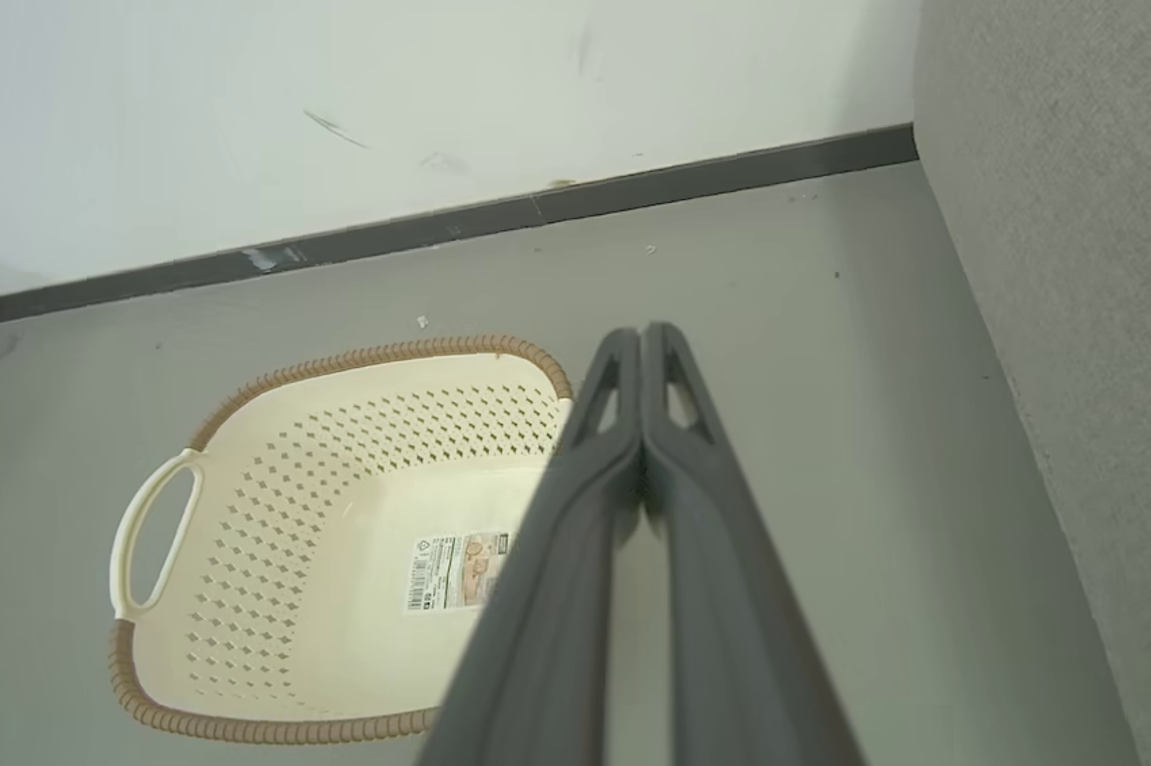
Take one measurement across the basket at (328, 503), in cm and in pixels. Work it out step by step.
Physical span ≈ 23.8 cm
Endpoints: (226, 740), (397, 345)
Span in pixels = √((397 − 226)² + (740 − 345)²) = 430 px
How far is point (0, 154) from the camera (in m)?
0.66
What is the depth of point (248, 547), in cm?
48.3
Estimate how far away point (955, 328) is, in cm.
52.4
